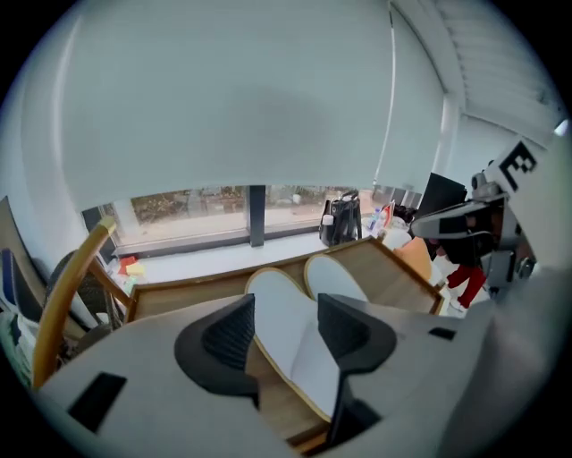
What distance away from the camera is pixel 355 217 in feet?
2.629

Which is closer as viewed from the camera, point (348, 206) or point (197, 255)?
point (197, 255)

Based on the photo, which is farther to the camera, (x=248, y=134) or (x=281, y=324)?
(x=248, y=134)

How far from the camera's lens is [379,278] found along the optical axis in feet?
0.943

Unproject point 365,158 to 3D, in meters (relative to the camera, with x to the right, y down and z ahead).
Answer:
(0.502, -0.442, 0.722)

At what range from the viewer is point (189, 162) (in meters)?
0.394

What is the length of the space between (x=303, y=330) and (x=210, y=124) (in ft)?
2.038

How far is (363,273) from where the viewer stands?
29.9cm

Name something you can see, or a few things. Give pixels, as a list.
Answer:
- wooden tray [164, 301]

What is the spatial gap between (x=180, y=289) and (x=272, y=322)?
0.180m

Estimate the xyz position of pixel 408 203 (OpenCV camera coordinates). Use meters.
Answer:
(1.709, -0.354, 1.485)

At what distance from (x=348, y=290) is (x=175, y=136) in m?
0.671

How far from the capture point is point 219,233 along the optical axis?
75.7 cm

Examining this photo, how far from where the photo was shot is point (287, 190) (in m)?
0.937

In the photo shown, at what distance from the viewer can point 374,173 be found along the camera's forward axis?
82.8cm

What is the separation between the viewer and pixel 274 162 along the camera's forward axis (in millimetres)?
529

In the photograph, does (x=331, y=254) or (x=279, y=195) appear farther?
(x=279, y=195)

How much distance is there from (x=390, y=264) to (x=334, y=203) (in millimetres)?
508
